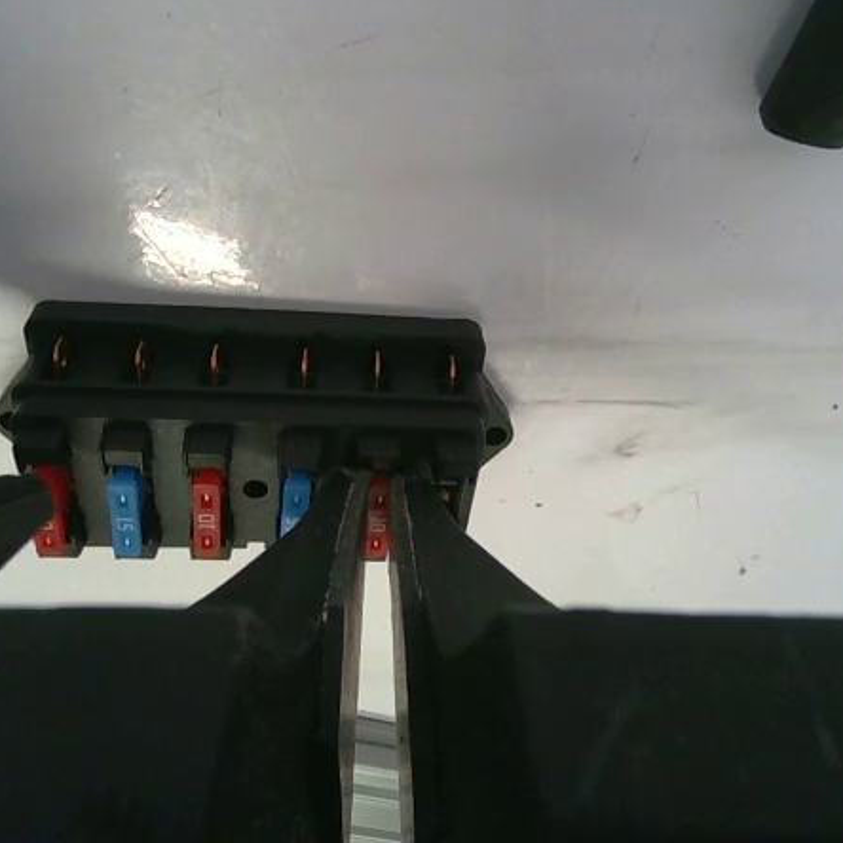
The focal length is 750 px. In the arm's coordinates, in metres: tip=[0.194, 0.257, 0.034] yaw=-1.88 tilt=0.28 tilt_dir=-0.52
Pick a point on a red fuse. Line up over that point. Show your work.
Red fuse: pixel (209, 481)
Going straight down, the gripper lands at: (362, 482)
Offset right in the image ≈ -0.028 m
Offset up in the image ≈ 0.008 m
Image right, in the arm's axes = (cos(yaw), sin(yaw)) = (cos(-1.88), sin(-1.88)) = (-0.304, -0.953)
Image up, in the arm's axes = (-sin(yaw), cos(yaw)) = (0.953, -0.304)
Move = offset right × image right + offset up × image up = -0.028 × (-0.304, -0.953) + 0.008 × (0.953, -0.304) = (0.016, 0.024) m
New position = tip + move = (0.194, 0.257) + (0.016, 0.024) = (0.210, 0.281) m
Distance to move = √(0.016² + 0.024²) = 0.029 m
Lined up before the move (within 0.02 m)? 0.029 ≥ 0.02, so no
